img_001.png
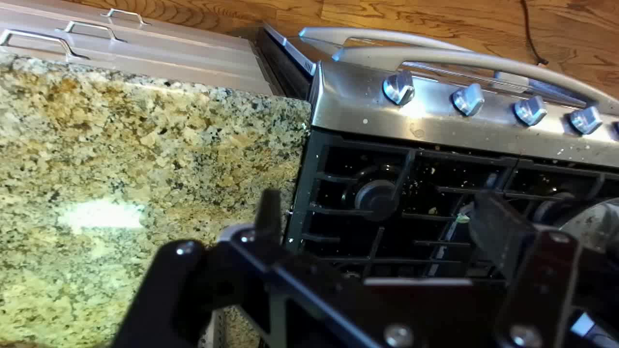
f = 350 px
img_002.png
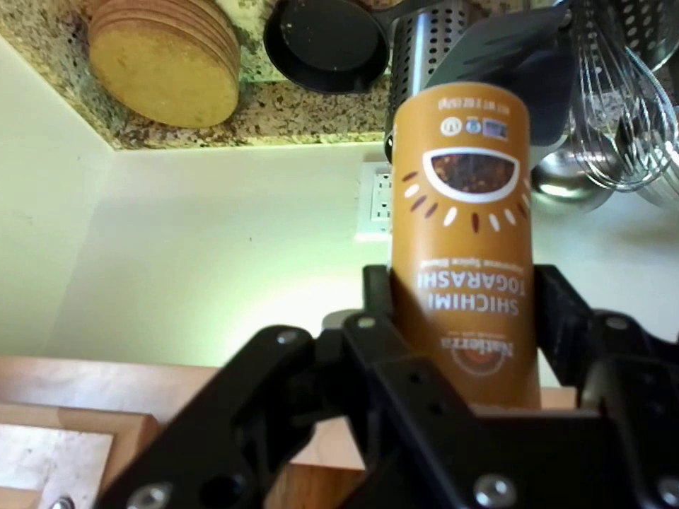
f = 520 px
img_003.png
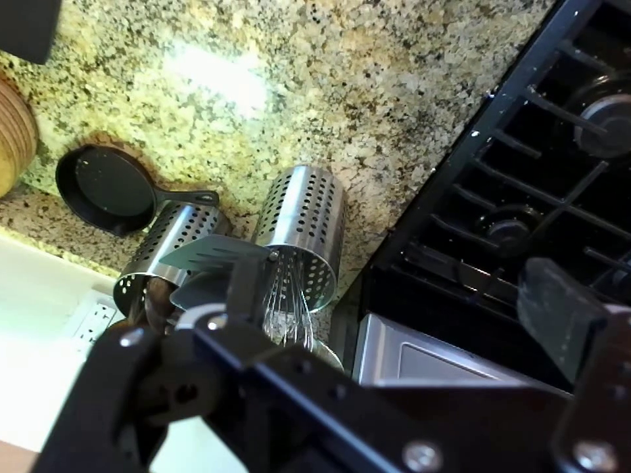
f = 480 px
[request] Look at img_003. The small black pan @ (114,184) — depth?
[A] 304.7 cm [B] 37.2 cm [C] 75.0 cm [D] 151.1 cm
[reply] [C]
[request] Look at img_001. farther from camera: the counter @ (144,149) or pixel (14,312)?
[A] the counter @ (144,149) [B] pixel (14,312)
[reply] [B]
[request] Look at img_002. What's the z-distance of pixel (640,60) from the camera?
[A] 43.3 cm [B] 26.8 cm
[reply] [A]
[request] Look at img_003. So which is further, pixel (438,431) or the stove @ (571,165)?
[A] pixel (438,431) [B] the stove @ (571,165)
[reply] [B]
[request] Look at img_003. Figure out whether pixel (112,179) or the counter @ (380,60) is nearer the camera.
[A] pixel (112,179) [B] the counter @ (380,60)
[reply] [B]
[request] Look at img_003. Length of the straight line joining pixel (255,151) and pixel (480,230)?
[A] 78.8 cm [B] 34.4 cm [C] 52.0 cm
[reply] [B]
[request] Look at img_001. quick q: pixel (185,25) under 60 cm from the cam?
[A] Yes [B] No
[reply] [B]
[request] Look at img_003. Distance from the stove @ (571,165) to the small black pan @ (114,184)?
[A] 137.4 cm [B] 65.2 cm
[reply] [B]
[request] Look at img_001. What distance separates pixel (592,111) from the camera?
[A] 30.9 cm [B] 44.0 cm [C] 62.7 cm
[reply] [C]
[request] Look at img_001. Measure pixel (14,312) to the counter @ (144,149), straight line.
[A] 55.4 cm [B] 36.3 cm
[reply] [B]
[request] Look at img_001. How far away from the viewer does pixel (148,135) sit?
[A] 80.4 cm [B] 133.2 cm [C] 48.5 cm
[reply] [C]
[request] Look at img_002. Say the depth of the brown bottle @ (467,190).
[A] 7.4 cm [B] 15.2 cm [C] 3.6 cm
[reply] [B]
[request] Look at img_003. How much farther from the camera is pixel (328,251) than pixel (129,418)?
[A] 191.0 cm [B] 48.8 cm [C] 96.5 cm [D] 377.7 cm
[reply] [B]
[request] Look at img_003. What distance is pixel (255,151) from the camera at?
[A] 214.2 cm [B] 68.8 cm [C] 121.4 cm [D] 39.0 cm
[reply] [B]
